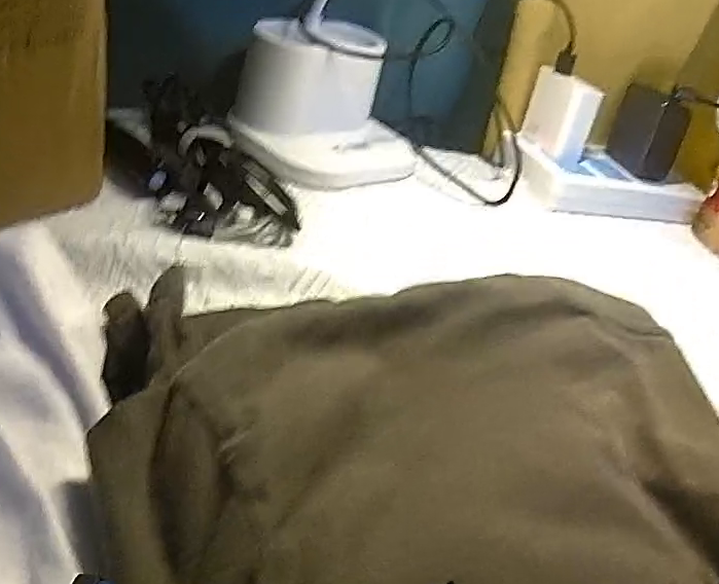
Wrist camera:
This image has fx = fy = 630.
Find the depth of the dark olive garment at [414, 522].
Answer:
6.6 inches, roughly.
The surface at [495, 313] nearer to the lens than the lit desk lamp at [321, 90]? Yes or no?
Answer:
yes
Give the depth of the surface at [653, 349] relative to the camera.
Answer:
The camera is 10.4 inches from the surface at [653, 349].
